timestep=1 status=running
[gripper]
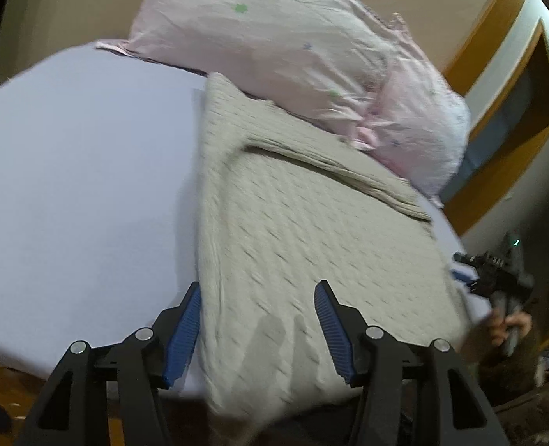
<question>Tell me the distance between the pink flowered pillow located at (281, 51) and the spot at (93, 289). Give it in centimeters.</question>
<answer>41 centimetres</answer>
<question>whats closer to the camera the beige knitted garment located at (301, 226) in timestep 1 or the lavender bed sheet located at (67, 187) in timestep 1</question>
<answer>the lavender bed sheet</answer>
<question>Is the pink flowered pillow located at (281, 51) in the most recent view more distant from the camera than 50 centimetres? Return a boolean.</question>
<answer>false</answer>
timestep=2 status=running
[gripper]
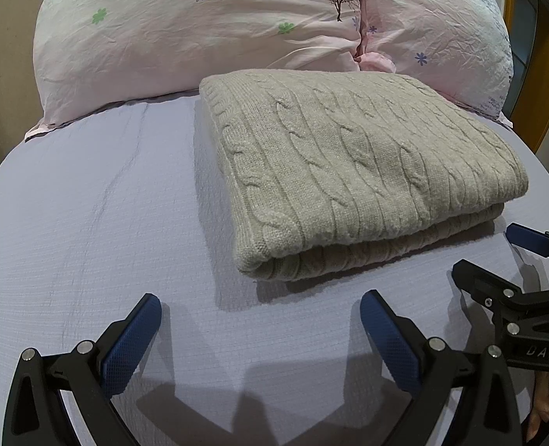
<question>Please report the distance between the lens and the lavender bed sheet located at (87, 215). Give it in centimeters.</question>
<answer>14 centimetres</answer>
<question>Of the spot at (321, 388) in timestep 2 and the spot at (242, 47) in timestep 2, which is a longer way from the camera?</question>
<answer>the spot at (242, 47) in timestep 2</answer>
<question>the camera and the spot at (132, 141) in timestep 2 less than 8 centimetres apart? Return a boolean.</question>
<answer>false</answer>
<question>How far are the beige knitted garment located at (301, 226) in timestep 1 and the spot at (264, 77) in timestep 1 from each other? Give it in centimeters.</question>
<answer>29 centimetres</answer>
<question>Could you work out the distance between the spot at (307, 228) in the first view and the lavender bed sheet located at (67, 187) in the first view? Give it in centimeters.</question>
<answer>18 centimetres</answer>
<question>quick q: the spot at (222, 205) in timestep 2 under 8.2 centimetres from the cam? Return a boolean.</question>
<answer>false</answer>
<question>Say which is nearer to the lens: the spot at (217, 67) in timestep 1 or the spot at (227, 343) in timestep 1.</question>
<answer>the spot at (227, 343) in timestep 1</answer>
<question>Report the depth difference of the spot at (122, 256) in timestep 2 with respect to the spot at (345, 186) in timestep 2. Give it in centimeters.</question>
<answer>3 centimetres</answer>
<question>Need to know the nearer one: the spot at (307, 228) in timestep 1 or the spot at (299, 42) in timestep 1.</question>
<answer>the spot at (307, 228) in timestep 1</answer>
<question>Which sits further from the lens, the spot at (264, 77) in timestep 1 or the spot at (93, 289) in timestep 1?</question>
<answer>the spot at (264, 77) in timestep 1</answer>
